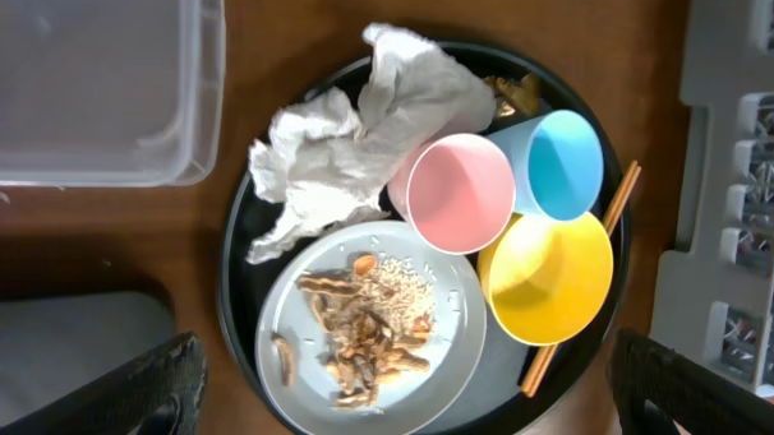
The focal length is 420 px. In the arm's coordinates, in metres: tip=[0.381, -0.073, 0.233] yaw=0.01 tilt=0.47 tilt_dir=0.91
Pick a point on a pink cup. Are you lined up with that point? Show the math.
Pink cup: at (452, 190)
Spot straight below the gripper: (321, 225)
Error right in the picture ~ 0.088 m
Error up in the picture ~ 0.026 m
Picture right, in the arm's axes = (cos(yaw), sin(yaw)) = (cos(0.01), sin(0.01)) = (1.000, 0.010)
Picture up, in the arm's axes = (-sin(yaw), cos(yaw)) = (-0.010, 1.000)
Move = error right * picture right + error up * picture up = 0.088 * (1.000, 0.010) + 0.026 * (-0.010, 1.000) = (0.088, 0.027) m
New position = tip + move = (0.381, -0.073) + (0.088, 0.027) = (0.469, -0.046) m
Length of the move = sqrt(0.088**2 + 0.027**2) = 0.092 m
Lined up (within 0.02 m)? 0.092 >= 0.02, so no
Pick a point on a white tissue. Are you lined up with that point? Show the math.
White tissue: at (325, 166)
Spot straight below the gripper: (321, 225)
Error right in the picture ~ 0.002 m
Error up in the picture ~ 0.042 m
Picture right, in the arm's axes = (cos(yaw), sin(yaw)) = (cos(0.01), sin(0.01)) = (1.000, 0.010)
Picture up, in the arm's axes = (-sin(yaw), cos(yaw)) = (-0.010, 1.000)
Move = error right * picture right + error up * picture up = 0.002 * (1.000, 0.010) + 0.042 * (-0.010, 1.000) = (0.002, 0.042) m
New position = tip + move = (0.381, -0.073) + (0.002, 0.042) = (0.383, -0.031) m
Length of the move = sqrt(0.002**2 + 0.042**2) = 0.042 m
Lined up (within 0.02 m)? 0.042 >= 0.02, so no
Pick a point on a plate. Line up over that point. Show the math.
Plate: at (418, 397)
Spot straight below the gripper: (321, 225)
Error right in the picture ~ 0.081 m
Error up in the picture ~ -0.157 m
Picture right, in the arm's axes = (cos(yaw), sin(yaw)) = (cos(0.01), sin(0.01)) = (1.000, 0.010)
Picture up, in the arm's axes = (-sin(yaw), cos(yaw)) = (-0.010, 1.000)
Move = error right * picture right + error up * picture up = 0.081 * (1.000, 0.010) + (-0.157) * (-0.010, 1.000) = (0.083, -0.156) m
New position = tip + move = (0.381, -0.073) + (0.083, -0.156) = (0.464, -0.229) m
Length of the move = sqrt(0.083**2 + (-0.156)**2) = 0.177 m
Lined up already (within 0.02 m)? 0.177 >= 0.02, so no
